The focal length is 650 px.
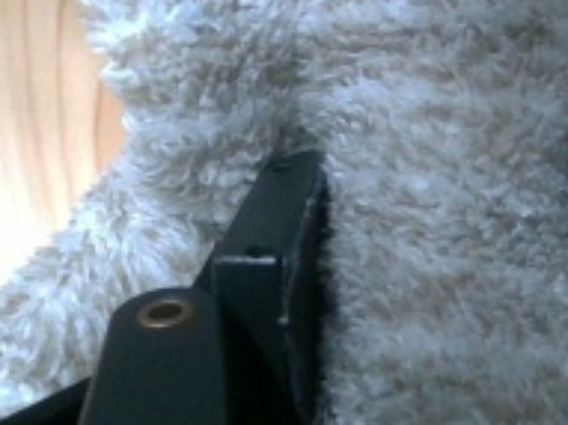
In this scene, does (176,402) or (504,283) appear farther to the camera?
(504,283)

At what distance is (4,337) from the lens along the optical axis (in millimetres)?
91

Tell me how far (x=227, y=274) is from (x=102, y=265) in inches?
1.09

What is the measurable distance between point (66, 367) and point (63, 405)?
0.059 feet

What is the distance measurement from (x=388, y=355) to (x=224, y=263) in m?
0.026

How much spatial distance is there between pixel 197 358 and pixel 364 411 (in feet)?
0.087

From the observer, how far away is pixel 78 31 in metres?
0.139

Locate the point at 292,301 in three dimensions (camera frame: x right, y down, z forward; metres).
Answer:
(0.001, 0.011, 0.078)

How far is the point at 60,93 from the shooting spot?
132 millimetres

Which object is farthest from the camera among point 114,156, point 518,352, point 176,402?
point 114,156

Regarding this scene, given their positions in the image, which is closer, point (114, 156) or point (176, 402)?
point (176, 402)

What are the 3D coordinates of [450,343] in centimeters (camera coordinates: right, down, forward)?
(2.2, 1.7, 8.4)

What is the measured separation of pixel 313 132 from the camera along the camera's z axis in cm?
10.0

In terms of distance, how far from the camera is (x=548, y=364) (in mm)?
82

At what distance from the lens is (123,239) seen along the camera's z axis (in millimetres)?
98

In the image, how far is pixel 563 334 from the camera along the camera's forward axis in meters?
0.084

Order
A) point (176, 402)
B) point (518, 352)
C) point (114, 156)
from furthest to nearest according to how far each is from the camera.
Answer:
point (114, 156)
point (518, 352)
point (176, 402)

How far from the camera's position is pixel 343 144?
0.097 meters

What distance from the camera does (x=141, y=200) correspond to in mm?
100

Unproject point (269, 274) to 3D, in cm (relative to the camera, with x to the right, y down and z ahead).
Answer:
(-0.1, 0.7, 7.5)

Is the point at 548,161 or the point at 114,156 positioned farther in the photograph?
the point at 114,156

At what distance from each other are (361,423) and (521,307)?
0.087ft
